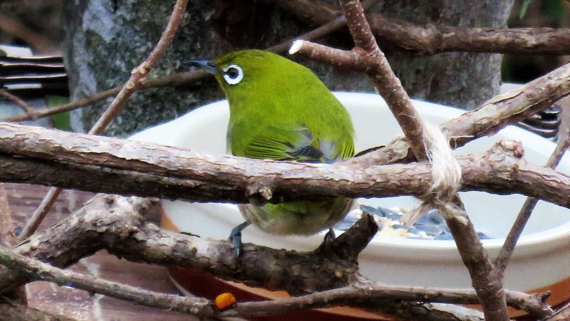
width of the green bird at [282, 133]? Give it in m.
0.046 m
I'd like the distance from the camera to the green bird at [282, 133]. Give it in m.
0.356 m
